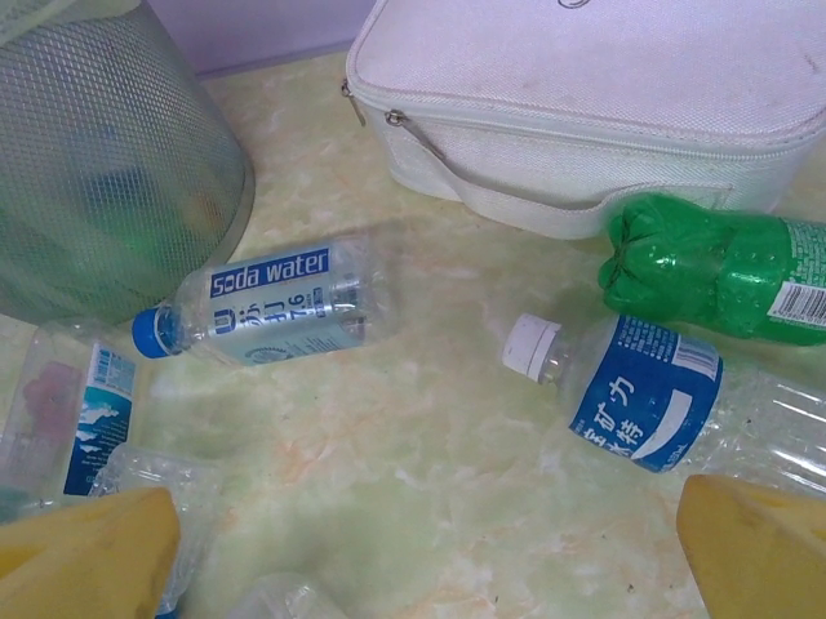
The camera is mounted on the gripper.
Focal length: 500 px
Considering only the vertical axis of the image, is the white zipped case at pixel (581,90) down or up from the white-capped bottle at pixel (644,393)?
up

In camera terms, the target is the green bottle at pixel (724,272): what left/right, up/down and forward/back move should the white-capped bottle at pixel (644,393) make to get there? In inches, please. Count right and down and forward as positive.
[1.7, -2.0, 0.6]

With the wrist camera held in place, toward which side should the white zipped case at pixel (581,90) be moved to centre it horizontally in the image?
left

